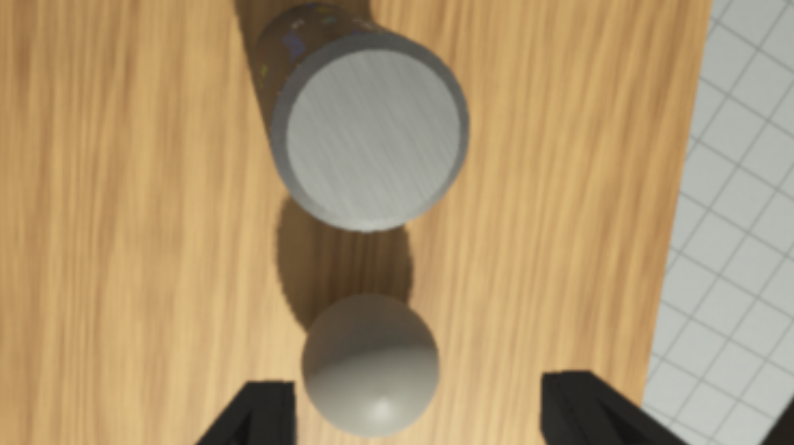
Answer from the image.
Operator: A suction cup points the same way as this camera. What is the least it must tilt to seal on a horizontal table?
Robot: 22°
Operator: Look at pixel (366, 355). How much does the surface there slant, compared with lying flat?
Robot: 36°
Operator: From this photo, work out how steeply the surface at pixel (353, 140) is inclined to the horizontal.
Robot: 0°
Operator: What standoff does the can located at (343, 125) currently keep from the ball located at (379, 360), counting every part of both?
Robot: 6 cm
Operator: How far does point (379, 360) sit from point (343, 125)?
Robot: 14 cm
